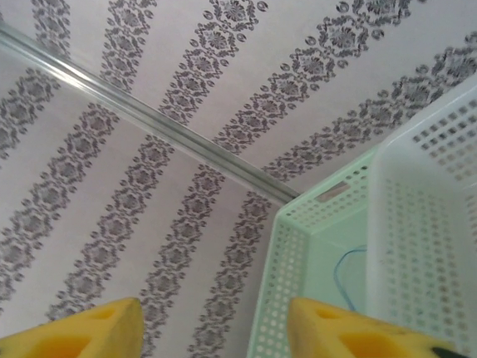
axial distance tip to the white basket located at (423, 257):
0.20 m
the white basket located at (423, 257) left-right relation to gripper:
Right
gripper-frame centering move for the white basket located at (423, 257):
0.21 m right / 0.13 m down
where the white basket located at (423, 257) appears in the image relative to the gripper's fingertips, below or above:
Above
